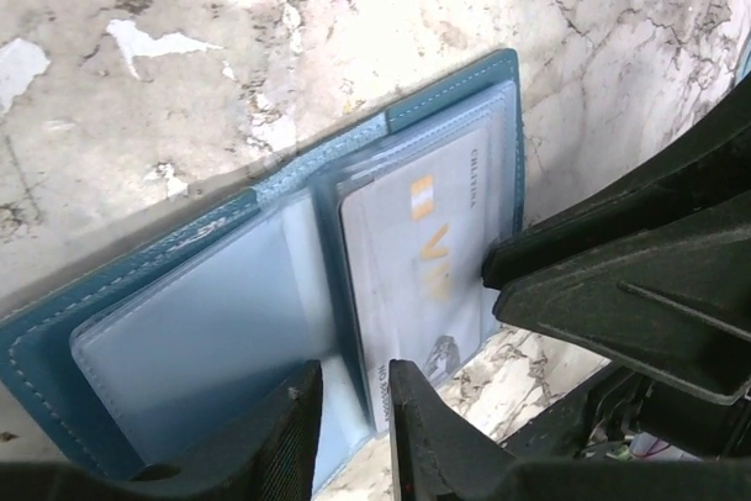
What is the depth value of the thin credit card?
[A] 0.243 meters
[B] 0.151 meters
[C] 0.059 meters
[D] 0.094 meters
B
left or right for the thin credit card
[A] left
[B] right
B
